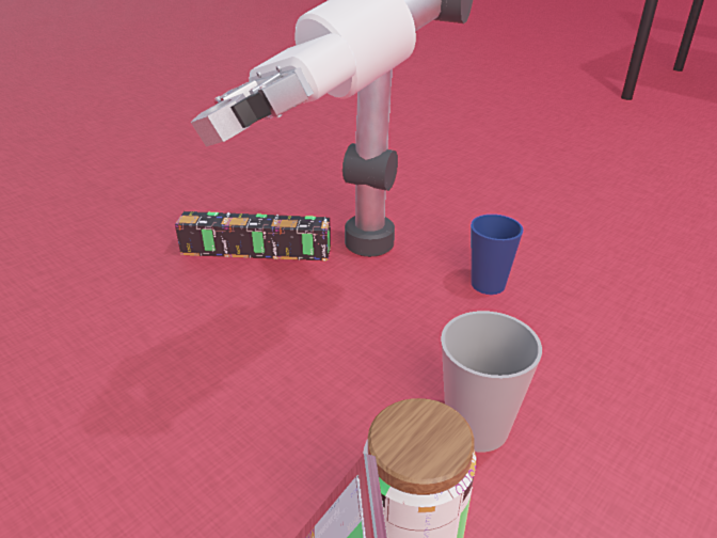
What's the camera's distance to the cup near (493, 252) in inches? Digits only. 27.6
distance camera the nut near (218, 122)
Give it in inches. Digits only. 16.9
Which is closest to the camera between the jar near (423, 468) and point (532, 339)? jar near (423, 468)
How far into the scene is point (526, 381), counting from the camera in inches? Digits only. 19.2
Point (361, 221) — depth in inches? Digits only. 31.6
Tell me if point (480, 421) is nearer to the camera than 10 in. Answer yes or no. no
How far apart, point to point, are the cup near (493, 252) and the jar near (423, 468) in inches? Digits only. 15.5
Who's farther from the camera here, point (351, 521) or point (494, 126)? point (494, 126)
